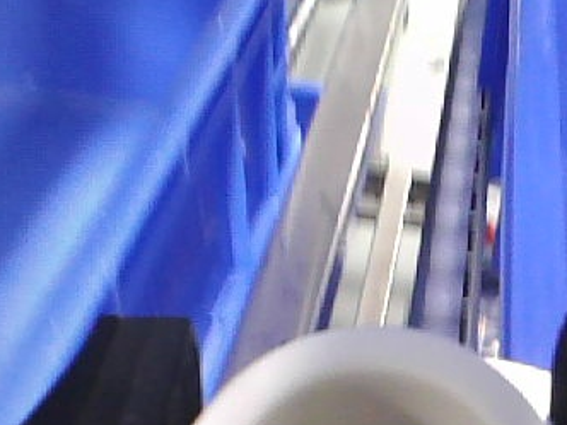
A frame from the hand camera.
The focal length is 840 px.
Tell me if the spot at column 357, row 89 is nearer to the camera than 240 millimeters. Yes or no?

no

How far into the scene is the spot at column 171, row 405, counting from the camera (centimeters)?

About 9.9 centimeters.

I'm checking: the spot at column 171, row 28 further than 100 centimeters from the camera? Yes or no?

no

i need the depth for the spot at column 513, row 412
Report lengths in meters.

0.094 meters.

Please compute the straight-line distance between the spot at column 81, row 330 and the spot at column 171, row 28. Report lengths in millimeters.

approx 326 millimeters

